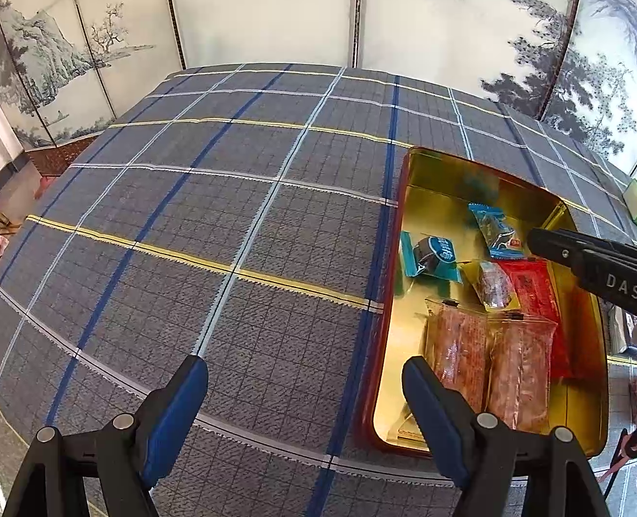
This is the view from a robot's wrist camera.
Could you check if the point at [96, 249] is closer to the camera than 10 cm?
No
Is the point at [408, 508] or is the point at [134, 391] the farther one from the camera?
The point at [134, 391]
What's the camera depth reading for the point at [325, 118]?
36.3 cm
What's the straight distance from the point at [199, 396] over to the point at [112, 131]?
49.6 cm
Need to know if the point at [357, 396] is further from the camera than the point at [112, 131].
No
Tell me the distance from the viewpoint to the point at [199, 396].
9.1 cm
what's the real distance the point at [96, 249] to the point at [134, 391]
15.4 cm
